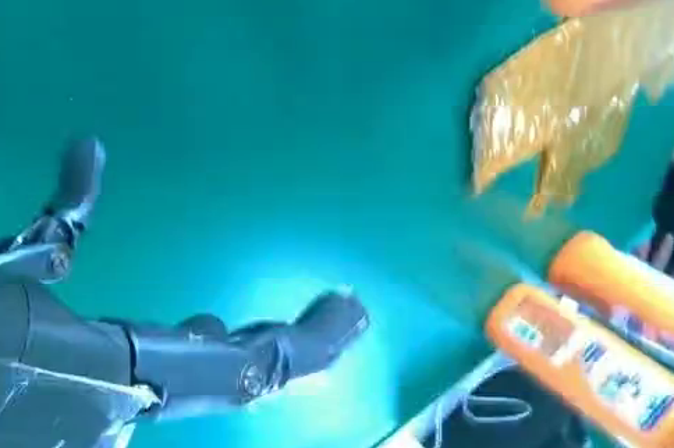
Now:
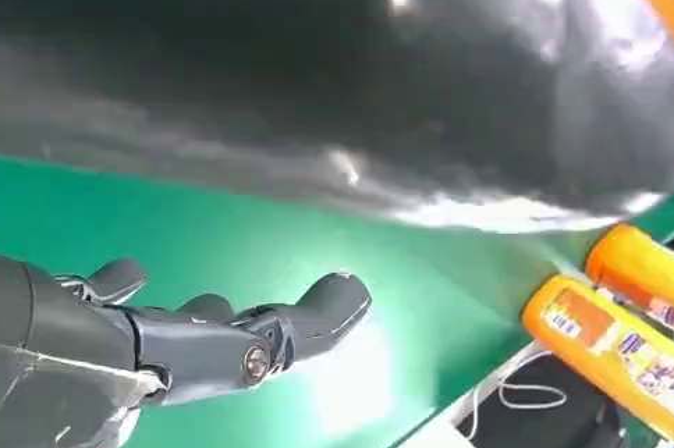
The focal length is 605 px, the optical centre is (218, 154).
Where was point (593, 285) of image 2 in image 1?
[556, 294]
